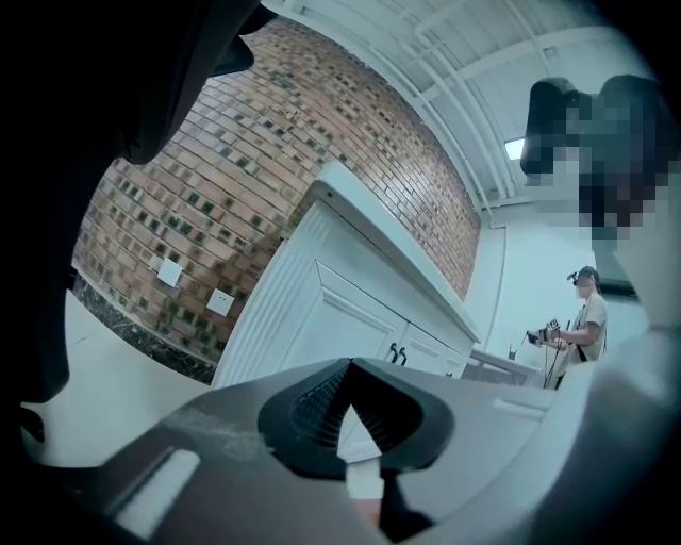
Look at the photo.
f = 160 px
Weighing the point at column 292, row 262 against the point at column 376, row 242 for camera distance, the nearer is the point at column 292, row 262.
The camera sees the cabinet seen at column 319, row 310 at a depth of 10.6 in.
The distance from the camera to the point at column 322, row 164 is 28.1 in.
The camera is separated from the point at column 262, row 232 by 24.2 in.
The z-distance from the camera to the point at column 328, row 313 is 10.9 in.
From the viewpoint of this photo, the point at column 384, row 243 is 11.5 in away.
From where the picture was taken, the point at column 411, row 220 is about 40.8 in away.
